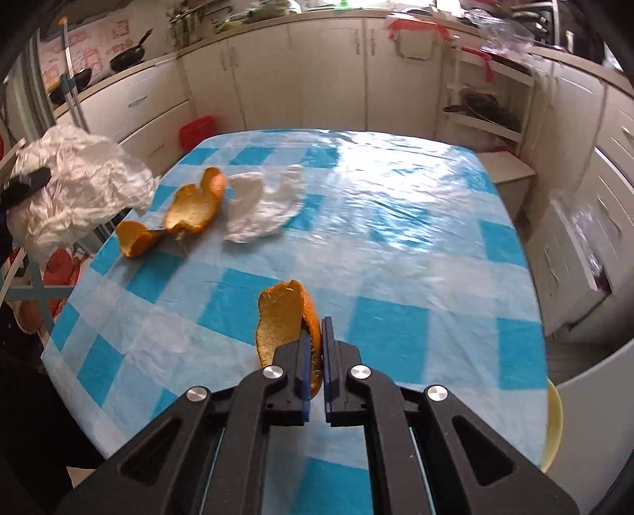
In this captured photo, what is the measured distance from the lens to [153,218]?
263 mm

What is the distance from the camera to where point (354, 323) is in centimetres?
16.0

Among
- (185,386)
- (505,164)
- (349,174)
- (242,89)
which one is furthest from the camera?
(242,89)

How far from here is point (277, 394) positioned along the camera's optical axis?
0.233ft

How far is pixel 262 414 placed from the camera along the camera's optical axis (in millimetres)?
61

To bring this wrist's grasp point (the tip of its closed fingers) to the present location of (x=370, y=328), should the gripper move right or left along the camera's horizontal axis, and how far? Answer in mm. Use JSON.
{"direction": "right", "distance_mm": 34}

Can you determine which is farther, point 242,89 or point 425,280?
point 242,89

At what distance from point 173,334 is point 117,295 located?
101mm

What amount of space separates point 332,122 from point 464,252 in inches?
48.56

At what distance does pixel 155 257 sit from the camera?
0.219 m

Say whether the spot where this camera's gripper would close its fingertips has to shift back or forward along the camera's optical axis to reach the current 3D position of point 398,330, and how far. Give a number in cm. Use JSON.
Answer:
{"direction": "forward", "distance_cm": 2.4}

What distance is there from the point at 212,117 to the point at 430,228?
5.031 feet

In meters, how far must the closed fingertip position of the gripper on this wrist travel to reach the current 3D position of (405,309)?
0.069

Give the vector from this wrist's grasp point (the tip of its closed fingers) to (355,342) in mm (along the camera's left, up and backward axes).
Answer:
(-24, -13, -22)

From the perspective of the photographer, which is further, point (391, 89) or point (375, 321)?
point (391, 89)

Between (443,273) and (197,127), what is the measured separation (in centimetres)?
148.6

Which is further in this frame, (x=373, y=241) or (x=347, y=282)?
(x=373, y=241)

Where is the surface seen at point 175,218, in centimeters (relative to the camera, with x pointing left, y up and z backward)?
(15.1, 5.1, -22.6)

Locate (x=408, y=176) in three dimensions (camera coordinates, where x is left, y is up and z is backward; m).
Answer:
(-0.109, 0.106, -0.264)

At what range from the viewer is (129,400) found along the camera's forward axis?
0.124 metres

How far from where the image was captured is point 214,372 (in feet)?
0.471

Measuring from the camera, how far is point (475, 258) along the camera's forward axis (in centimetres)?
18.1

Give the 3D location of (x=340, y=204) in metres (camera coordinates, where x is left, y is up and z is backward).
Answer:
(-0.024, 0.062, -0.240)

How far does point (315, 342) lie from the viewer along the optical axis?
0.344ft

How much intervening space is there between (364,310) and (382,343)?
27 millimetres

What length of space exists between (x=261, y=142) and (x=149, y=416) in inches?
15.62

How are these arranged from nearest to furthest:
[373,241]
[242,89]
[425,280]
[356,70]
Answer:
1. [425,280]
2. [373,241]
3. [356,70]
4. [242,89]
